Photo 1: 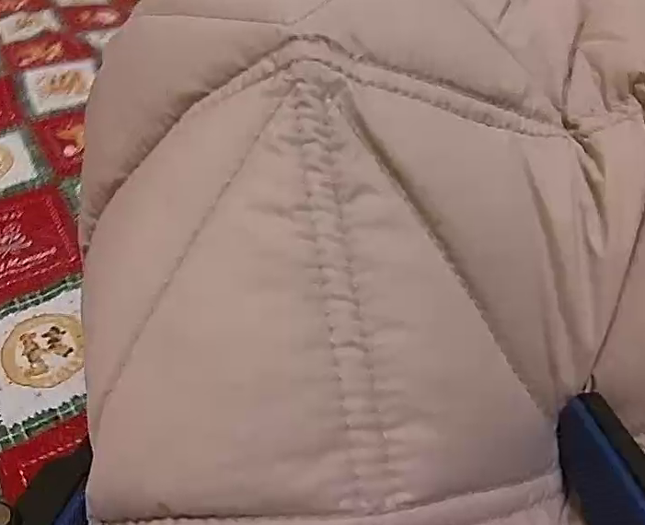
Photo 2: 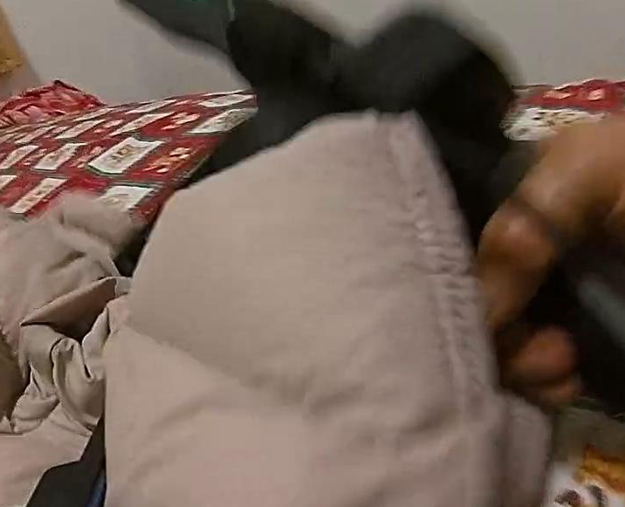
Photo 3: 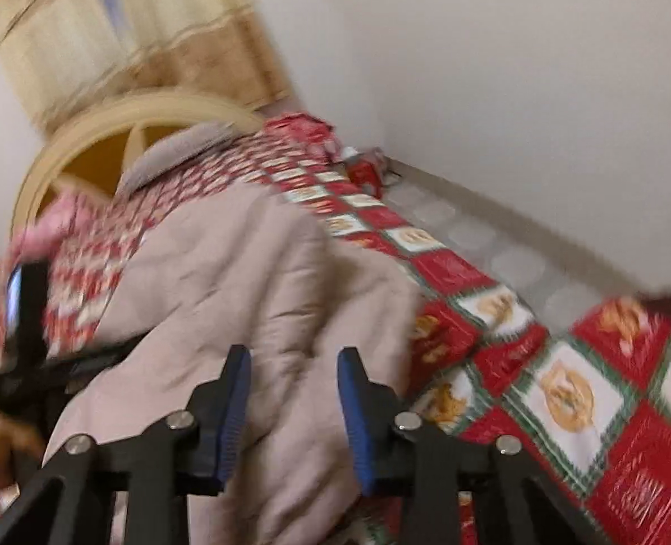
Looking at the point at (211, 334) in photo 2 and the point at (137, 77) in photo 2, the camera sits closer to the point at (211, 334) in photo 2.
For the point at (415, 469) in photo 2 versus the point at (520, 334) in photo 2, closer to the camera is the point at (415, 469) in photo 2.
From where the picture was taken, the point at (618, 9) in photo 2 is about 0.996 meters away.
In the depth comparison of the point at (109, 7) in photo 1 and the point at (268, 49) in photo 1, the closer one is the point at (268, 49) in photo 1.
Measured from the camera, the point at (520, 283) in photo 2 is 0.107 meters away.
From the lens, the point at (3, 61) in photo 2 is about 1.561 meters away.
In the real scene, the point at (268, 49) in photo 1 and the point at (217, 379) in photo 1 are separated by 0.057 meters, point to point.
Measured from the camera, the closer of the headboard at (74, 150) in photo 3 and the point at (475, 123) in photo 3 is the point at (475, 123) in photo 3.
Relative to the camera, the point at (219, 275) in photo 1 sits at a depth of 0.087 meters.
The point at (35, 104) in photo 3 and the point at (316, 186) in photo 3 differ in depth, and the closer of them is the point at (316, 186) in photo 3.
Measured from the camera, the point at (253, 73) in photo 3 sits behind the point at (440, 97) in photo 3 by 0.298 meters.
